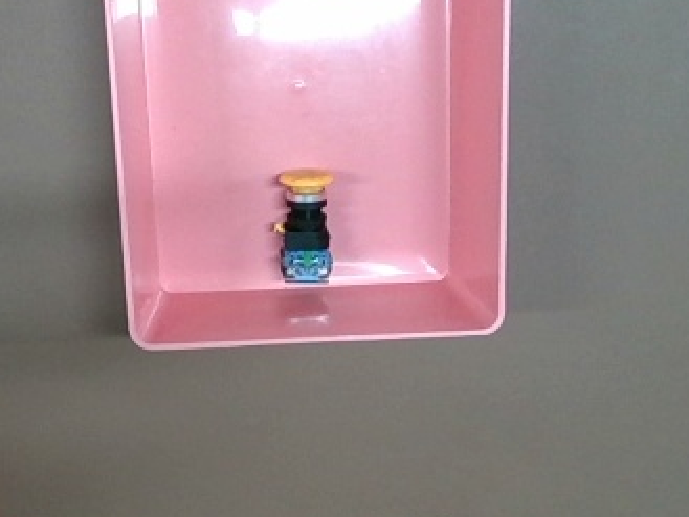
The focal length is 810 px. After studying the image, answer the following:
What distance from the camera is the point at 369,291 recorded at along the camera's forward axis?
0.61 metres

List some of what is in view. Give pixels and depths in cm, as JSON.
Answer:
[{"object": "tray", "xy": [120, 74], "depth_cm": 49.6}]

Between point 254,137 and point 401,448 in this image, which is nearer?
point 254,137

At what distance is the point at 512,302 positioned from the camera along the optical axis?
0.64 meters

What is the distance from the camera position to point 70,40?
556mm

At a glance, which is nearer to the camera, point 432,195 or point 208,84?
point 208,84

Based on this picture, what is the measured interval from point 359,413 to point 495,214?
0.21m

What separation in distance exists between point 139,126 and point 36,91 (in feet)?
0.29

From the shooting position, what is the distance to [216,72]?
1.887ft

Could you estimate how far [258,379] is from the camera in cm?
63.3

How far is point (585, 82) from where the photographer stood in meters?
0.61

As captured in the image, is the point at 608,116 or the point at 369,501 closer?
the point at 608,116

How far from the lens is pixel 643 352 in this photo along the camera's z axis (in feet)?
2.18

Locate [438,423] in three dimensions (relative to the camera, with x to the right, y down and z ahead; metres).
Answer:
(0.072, 0.130, 0.660)

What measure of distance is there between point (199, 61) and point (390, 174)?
162 millimetres

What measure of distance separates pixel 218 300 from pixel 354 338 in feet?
0.38

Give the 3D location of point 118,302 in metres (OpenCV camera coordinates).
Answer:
(-0.173, 0.034, 0.605)

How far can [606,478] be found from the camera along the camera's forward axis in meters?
0.69
